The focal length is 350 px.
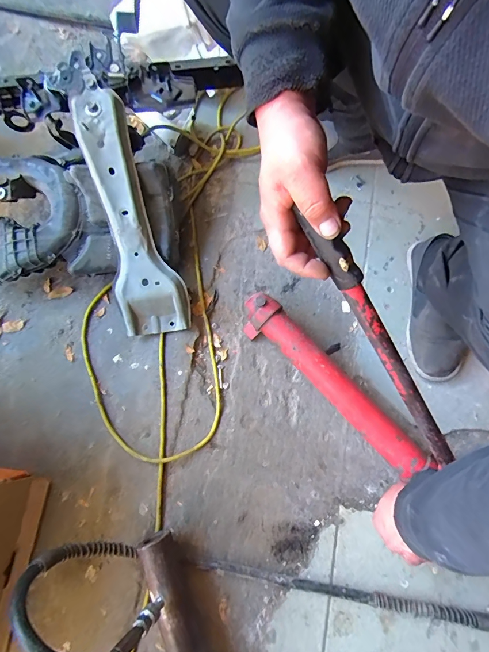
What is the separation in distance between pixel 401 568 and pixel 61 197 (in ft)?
2.903

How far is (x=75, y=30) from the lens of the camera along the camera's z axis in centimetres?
90.6

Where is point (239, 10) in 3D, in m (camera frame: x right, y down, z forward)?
(-0.005, -0.284, 0.312)

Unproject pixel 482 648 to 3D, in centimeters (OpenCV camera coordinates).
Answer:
(37.5, 50.9, 54.4)

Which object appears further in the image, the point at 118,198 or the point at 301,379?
the point at 301,379

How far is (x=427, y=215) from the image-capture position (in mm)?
758

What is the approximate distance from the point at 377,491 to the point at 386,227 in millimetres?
527

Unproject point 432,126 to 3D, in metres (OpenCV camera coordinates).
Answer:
(0.165, -0.175, 0.303)

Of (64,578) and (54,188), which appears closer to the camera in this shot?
(64,578)

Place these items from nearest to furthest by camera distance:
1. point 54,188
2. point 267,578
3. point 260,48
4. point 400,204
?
1. point 260,48
2. point 267,578
3. point 54,188
4. point 400,204

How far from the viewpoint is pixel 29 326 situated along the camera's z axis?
27.32 inches

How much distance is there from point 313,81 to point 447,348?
0.510 metres

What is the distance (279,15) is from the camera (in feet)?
0.955

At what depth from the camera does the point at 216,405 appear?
0.652 metres

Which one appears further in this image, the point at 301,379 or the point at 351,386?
the point at 301,379

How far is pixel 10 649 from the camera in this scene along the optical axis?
552 millimetres

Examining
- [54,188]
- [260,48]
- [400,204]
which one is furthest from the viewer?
[400,204]

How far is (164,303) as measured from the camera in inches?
25.57

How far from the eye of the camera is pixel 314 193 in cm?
29.3

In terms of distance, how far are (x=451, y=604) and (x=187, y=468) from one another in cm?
47.7

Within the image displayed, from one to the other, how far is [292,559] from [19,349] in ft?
2.093

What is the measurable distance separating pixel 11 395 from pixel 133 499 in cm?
31.2

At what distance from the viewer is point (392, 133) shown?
359 mm
